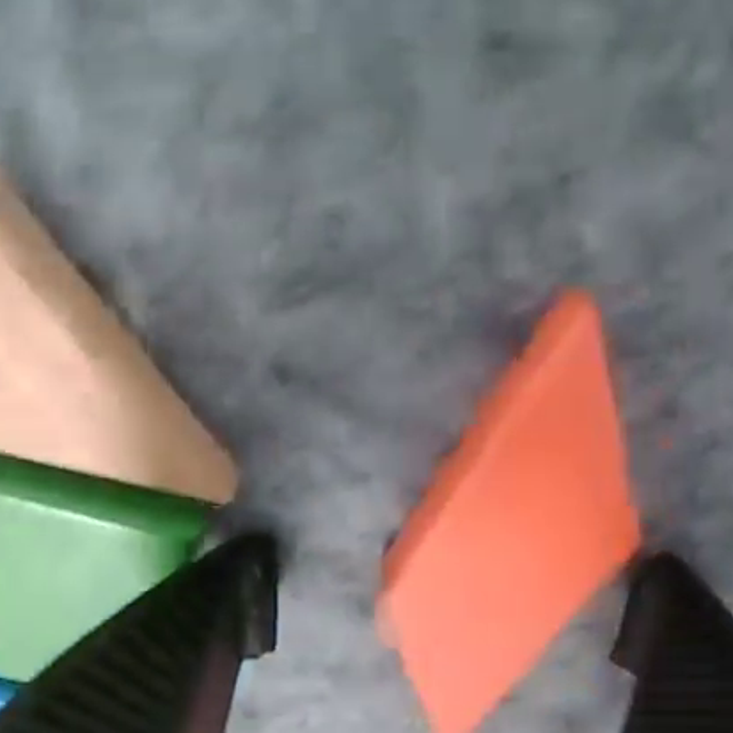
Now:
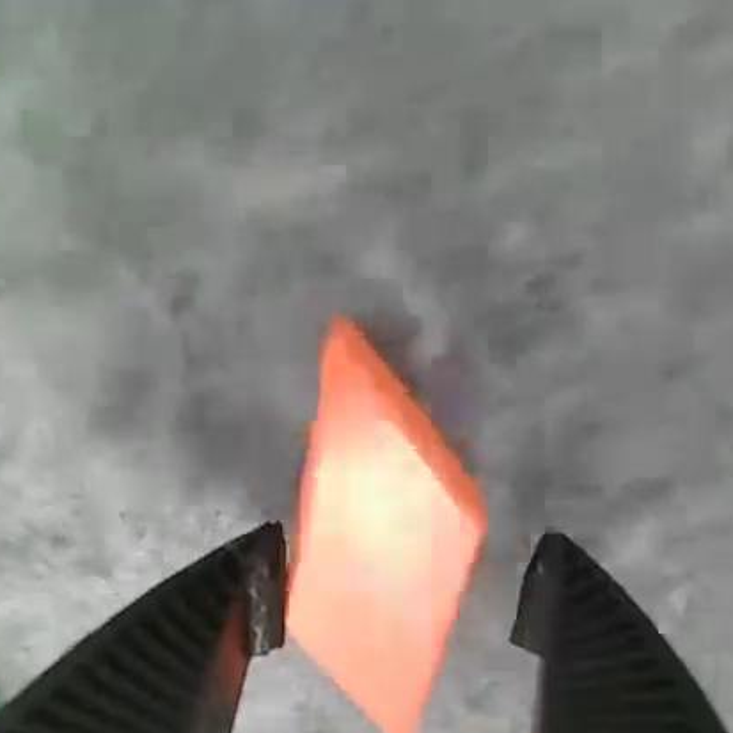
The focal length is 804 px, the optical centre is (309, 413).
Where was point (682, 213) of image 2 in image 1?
out of view
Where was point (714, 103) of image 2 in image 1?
out of view
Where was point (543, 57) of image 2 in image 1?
out of view
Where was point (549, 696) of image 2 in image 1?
on the gripper
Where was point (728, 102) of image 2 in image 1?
out of view
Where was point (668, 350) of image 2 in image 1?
out of view
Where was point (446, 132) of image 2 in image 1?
out of view
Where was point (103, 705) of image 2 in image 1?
on the gripper
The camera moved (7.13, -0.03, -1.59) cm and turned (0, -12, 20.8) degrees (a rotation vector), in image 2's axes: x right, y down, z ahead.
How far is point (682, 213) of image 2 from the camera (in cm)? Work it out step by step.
Match in image 1: out of view, so can't triangulate
Depth by eye ≈ 9.7 cm
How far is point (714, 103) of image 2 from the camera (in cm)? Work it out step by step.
Match in image 1: out of view, so can't triangulate
Depth by eye ≈ 9.0 cm
